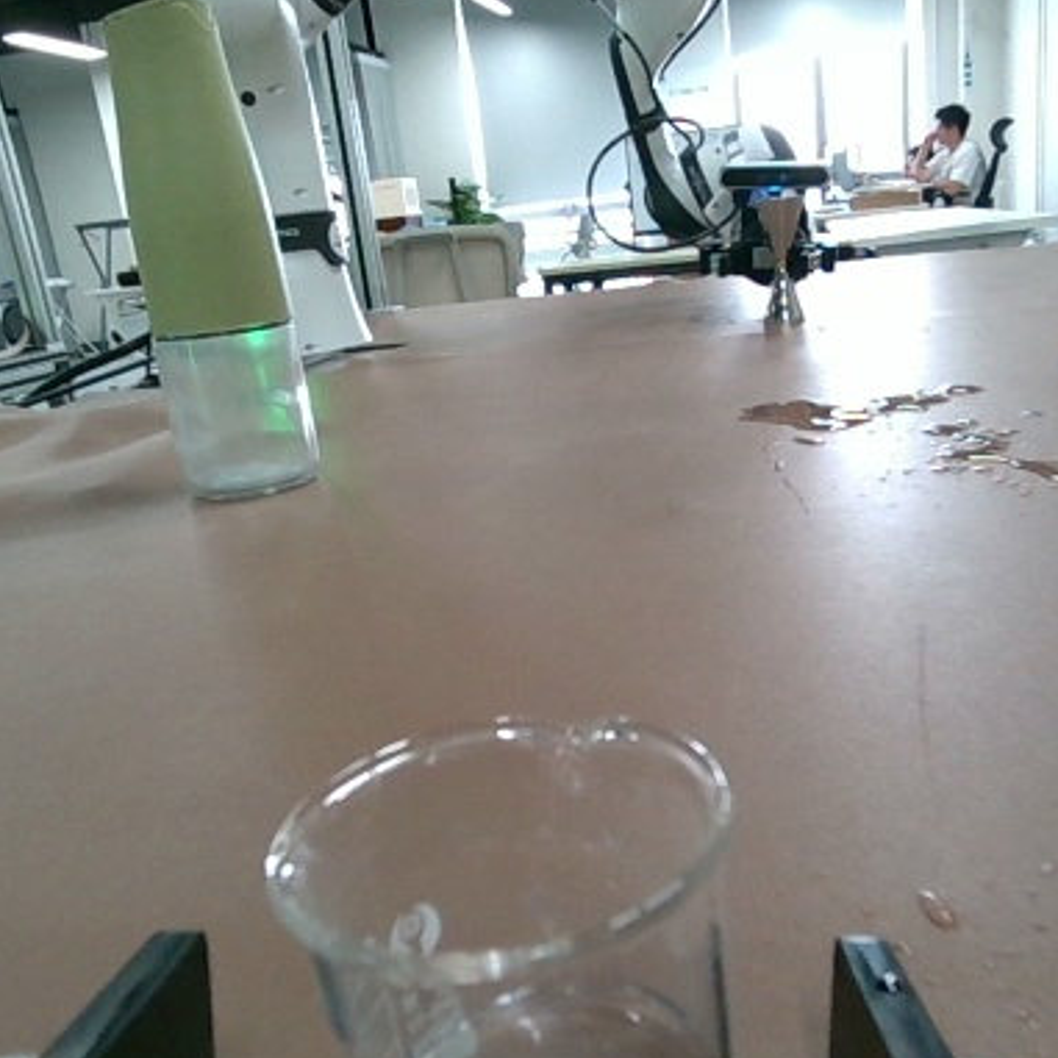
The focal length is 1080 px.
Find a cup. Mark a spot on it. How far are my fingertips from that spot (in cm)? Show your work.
Where the fingertips would meet: pixel (533, 959), depth ≈ 16.4 cm
Cup: pixel (515, 992), depth ≈ 16.9 cm
Ahead = object depth − fingertip depth = 16.9 − 16.4 = 0.5 cm
Right of the fingertips ≈ -0.3 cm
Down from the fingertips ≈ 0.7 cm
Total distance = √(ahead² + right² + down²) = √(0.5² + (-0.3)² + 0.7²) = 0.9 cm
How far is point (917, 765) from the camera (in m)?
0.227
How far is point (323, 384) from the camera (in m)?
0.953
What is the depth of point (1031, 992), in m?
0.161
